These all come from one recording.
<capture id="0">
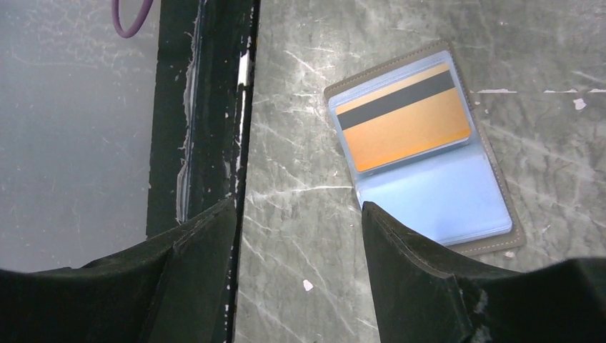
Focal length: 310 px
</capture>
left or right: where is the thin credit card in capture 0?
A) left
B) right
B
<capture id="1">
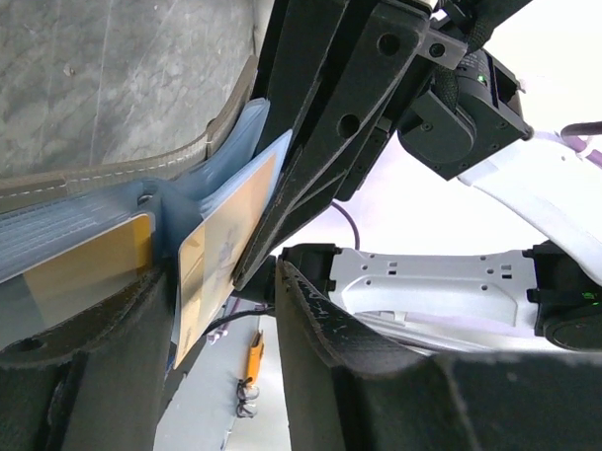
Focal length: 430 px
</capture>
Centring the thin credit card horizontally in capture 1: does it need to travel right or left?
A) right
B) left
A
